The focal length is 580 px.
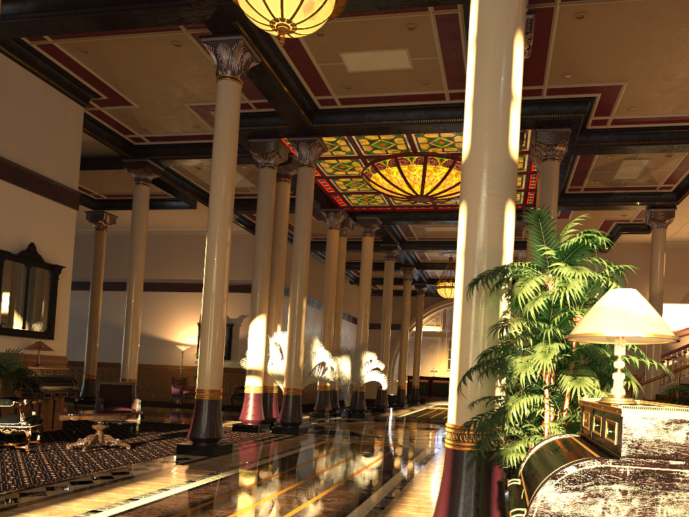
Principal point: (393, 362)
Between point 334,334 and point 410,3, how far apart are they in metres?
10.8

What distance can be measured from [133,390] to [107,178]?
795 centimetres

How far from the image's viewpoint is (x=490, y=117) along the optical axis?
3.51 metres

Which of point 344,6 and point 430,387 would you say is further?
point 430,387

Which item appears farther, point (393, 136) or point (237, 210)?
point (237, 210)

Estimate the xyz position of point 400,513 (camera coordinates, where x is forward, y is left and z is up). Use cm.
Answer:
(516, -11, -133)

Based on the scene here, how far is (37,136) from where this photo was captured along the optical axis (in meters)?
9.72

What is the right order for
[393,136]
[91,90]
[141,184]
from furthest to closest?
[141,184]
[393,136]
[91,90]

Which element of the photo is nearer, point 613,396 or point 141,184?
point 613,396

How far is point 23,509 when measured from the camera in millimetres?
4692

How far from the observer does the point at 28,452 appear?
300 inches

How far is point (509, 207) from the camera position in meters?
3.53

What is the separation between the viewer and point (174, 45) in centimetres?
909

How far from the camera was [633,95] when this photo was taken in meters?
10.0

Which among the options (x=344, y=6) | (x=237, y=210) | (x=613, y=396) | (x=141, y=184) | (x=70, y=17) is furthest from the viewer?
(x=237, y=210)

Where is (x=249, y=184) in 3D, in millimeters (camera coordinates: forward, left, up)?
(15647, 3828, 4759)

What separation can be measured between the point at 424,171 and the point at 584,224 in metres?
7.23

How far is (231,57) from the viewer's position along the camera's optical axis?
8.29 m

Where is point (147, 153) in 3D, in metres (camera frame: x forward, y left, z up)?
(13.26, 5.59, 4.75)

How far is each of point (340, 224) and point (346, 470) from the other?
1076cm

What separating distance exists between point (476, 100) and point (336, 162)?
10.8m

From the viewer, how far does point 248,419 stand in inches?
458

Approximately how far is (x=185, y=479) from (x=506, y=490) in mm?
3510
